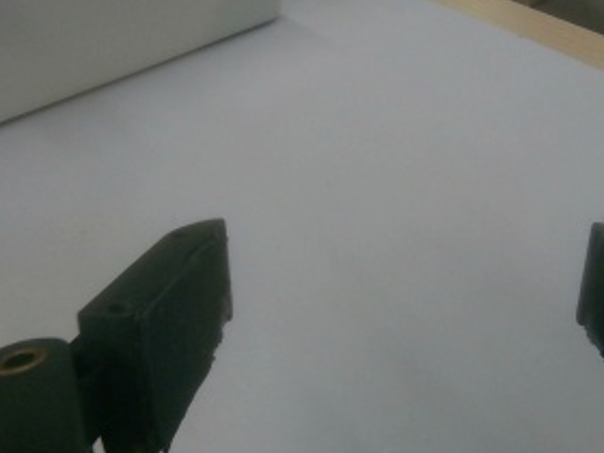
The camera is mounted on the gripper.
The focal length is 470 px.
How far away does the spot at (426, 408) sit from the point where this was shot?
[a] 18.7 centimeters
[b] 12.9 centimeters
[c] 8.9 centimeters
a
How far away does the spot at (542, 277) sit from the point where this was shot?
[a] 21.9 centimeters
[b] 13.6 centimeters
a
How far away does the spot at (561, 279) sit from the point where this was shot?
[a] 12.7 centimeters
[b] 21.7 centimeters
b
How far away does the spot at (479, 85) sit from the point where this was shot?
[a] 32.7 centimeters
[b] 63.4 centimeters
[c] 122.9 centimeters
a
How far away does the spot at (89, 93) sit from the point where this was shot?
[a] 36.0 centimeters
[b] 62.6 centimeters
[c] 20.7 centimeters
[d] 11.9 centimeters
a
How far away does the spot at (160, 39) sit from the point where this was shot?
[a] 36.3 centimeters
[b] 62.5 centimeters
a
